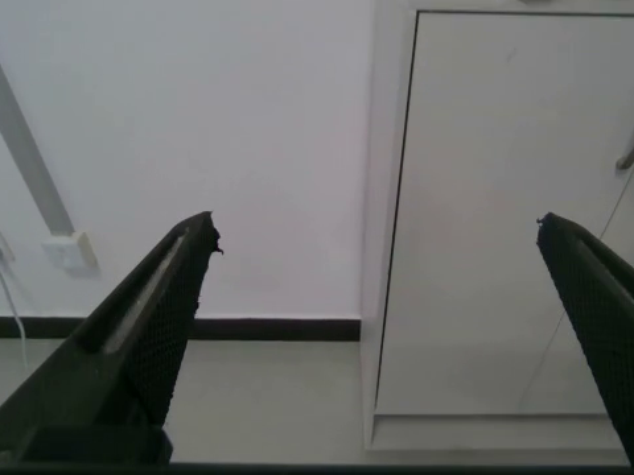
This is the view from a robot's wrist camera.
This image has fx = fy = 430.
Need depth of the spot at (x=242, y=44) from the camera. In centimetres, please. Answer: 51.3 cm.
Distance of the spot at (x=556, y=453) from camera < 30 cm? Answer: No.
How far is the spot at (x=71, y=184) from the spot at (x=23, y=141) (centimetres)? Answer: 7.6 cm.
